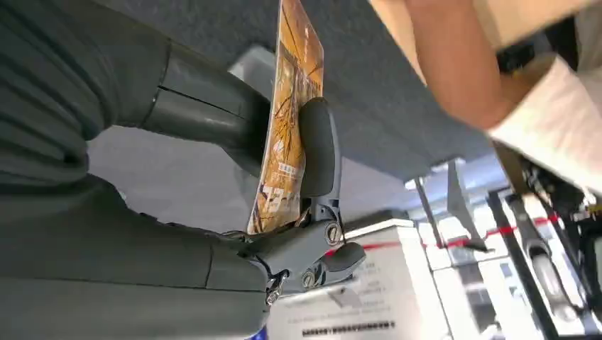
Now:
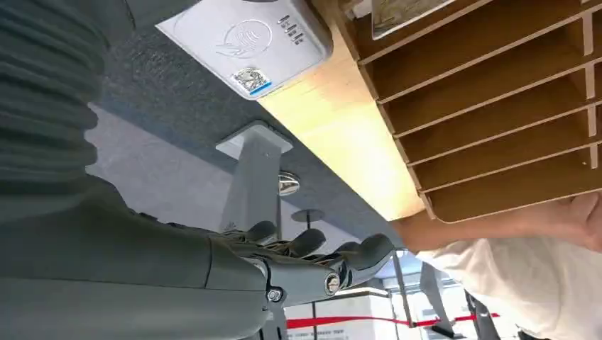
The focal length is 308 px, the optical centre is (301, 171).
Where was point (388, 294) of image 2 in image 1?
[415, 224]
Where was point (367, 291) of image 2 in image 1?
[394, 225]
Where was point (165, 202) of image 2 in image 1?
[178, 158]
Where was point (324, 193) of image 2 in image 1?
[339, 123]
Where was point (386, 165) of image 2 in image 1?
out of view
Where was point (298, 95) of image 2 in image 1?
out of view
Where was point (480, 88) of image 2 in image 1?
out of view
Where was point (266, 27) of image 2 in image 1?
out of view
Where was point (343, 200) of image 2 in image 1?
[359, 129]
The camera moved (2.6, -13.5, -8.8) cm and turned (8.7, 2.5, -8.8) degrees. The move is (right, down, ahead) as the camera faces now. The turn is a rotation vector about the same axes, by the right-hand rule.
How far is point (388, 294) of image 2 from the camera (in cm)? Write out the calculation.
Same point in image 1: (415, 224)
Lens distortion: small
With the camera's turn undone = (415, 224) rotated by (-8.7, -2.5, 8.8) degrees = (391, 289)
Parallax in y = 289 - 294 = -5 px, too small to triangulate
Depth ≈ 574.6 cm
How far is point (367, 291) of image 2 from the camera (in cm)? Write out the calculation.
Same point in image 1: (394, 225)
Lens distortion: small
With the camera's turn undone = (394, 225) rotated by (-8.7, -2.5, 8.8) degrees = (370, 287)
Parallax in y = 287 - 291 = -4 px, too small to triangulate
Depth ≈ 521.3 cm
